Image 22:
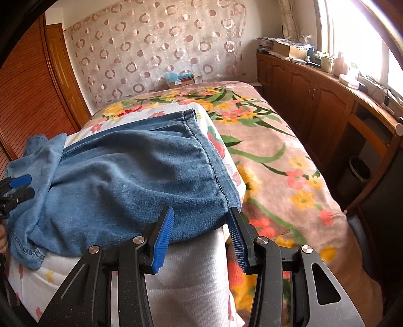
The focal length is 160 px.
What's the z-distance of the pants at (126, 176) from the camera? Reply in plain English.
That's 18.2 centimeters.

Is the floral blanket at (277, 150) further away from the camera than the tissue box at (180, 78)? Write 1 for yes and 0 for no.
0

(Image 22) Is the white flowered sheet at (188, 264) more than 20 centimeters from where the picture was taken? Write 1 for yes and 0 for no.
0

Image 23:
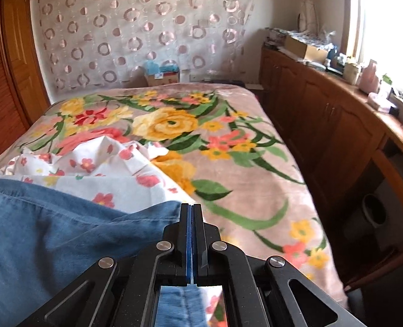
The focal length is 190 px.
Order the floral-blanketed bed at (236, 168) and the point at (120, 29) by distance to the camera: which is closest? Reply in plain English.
Closer: the floral-blanketed bed at (236, 168)

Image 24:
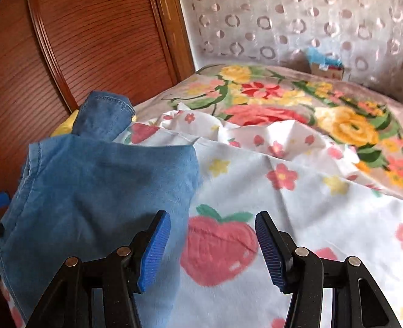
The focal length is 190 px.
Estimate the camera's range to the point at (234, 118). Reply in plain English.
I'd estimate 73.3 centimeters.

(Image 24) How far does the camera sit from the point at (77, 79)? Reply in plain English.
Maybe 61.4 centimeters.

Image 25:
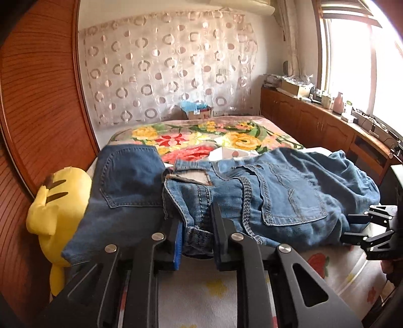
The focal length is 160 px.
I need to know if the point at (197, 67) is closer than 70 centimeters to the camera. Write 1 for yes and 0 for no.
0

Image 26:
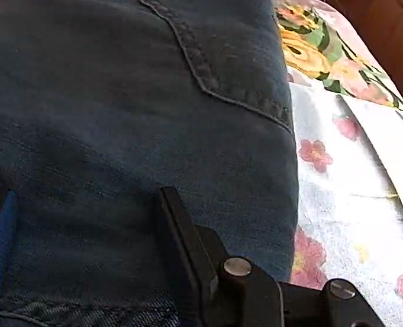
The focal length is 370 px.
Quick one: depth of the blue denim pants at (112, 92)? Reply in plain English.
Close to 12.8 centimeters.

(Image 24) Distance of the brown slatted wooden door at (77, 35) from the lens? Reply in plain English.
It's about 52.6 centimeters away.

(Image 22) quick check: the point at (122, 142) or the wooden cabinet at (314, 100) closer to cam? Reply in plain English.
Pretty sure it's the point at (122, 142).

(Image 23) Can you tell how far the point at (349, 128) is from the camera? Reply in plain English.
71.4 centimeters, roughly.

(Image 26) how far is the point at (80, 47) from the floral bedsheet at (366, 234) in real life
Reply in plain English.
22.6 centimeters or so.

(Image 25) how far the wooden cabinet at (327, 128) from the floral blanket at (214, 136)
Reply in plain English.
Estimated: 104.5 centimeters.

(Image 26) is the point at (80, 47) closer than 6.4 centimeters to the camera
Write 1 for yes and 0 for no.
0

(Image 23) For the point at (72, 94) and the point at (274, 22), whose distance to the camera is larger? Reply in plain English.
I'd go with the point at (72, 94).

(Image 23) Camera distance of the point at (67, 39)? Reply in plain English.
It's about 114.2 centimeters away.

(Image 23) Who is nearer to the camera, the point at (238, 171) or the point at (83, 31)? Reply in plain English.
The closer one is the point at (238, 171).

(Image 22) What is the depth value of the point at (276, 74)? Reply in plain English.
It's about 115.8 centimeters away.

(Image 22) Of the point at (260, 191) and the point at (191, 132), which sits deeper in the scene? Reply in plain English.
It would be the point at (260, 191).

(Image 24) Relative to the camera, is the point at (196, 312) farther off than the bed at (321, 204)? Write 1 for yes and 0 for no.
0

